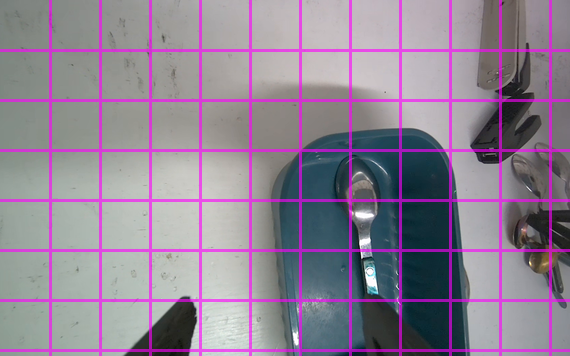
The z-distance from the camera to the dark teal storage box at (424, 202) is two hundred twenty-six millimetres.
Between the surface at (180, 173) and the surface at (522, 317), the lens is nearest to the surface at (180, 173).
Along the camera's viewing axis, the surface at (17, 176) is one hundred fifty-five millimetres out.
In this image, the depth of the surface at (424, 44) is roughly two hundred eighty-three millimetres.
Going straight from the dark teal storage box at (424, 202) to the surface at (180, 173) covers two hundred twenty-nine millimetres.
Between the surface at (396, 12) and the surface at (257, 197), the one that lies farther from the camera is the surface at (396, 12).
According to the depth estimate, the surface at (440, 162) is two hundred two millimetres from the camera.
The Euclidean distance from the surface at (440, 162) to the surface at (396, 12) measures one hundred eighty-three millimetres.
